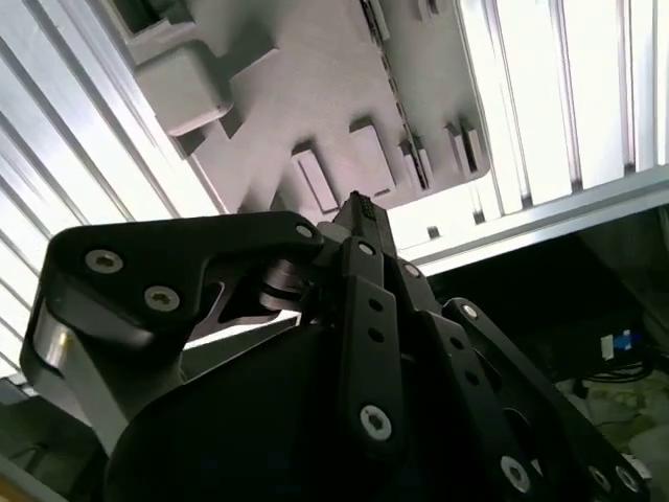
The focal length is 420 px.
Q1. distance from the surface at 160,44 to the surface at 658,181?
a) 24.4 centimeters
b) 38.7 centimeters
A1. b

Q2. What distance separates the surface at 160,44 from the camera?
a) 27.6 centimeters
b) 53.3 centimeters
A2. a

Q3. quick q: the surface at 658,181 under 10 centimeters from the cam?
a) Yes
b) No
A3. b

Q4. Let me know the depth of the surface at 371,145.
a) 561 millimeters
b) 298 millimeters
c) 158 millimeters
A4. b

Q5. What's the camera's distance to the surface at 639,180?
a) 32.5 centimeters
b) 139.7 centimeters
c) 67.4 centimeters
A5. a

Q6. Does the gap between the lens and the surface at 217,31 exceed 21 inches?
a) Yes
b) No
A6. b

